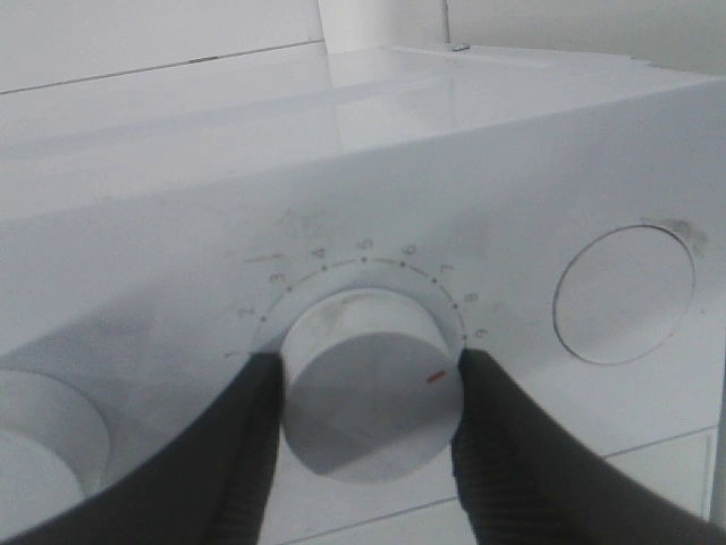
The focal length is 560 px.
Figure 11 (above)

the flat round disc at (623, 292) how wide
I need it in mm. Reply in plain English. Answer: Measured across, the flat round disc at (623, 292) comes to 38 millimetres.
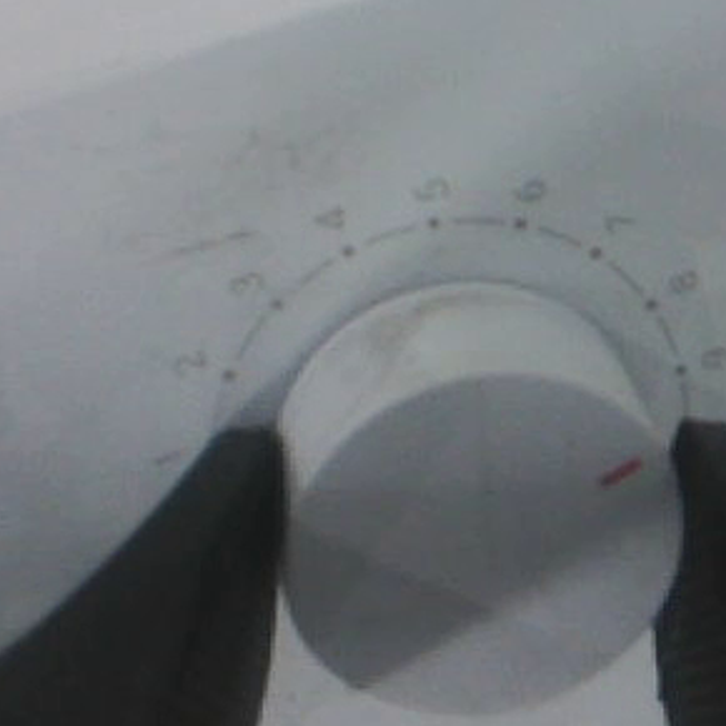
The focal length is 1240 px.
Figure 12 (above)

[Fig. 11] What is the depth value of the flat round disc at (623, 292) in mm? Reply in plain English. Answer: Seen from the camera, the flat round disc at (623, 292) lies at a depth of 141 millimetres.
